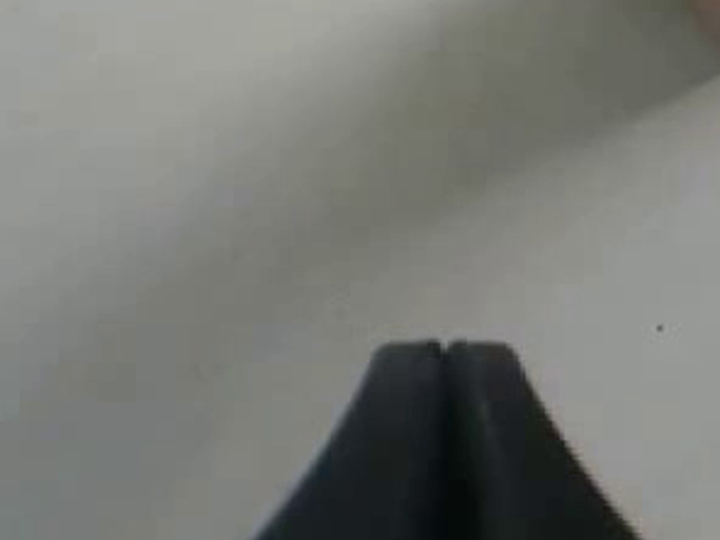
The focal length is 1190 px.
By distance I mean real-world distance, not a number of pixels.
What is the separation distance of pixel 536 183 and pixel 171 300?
0.124m

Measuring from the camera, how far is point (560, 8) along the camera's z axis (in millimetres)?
380

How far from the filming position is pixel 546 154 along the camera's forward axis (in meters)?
0.369

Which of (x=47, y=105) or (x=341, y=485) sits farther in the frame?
(x=47, y=105)

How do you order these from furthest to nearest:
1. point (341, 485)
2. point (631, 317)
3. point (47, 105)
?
1. point (47, 105)
2. point (631, 317)
3. point (341, 485)

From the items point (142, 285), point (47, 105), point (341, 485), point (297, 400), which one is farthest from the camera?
point (47, 105)

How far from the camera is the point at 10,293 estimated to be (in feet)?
1.363

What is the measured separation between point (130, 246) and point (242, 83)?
0.066 meters

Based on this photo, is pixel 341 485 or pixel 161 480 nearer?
pixel 341 485

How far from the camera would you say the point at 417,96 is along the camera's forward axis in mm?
388

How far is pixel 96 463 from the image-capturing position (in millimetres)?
389

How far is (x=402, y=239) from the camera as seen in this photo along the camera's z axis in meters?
0.377

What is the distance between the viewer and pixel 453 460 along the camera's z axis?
0.321 ft

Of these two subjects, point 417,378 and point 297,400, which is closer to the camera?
point 417,378

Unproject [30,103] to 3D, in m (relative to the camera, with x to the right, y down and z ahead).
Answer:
(-0.117, -0.060, 0.434)

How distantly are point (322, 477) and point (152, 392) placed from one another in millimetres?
305

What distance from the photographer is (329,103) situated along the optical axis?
39.7 centimetres

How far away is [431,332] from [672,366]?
0.236 ft

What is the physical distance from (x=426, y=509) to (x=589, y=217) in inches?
10.98

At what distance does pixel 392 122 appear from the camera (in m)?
0.388

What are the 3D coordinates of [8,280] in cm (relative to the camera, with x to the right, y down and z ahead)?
(-11.7, 0.3, 41.7)

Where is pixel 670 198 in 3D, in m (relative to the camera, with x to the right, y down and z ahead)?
(0.093, -0.021, 0.354)

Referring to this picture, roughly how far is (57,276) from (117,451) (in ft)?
0.210
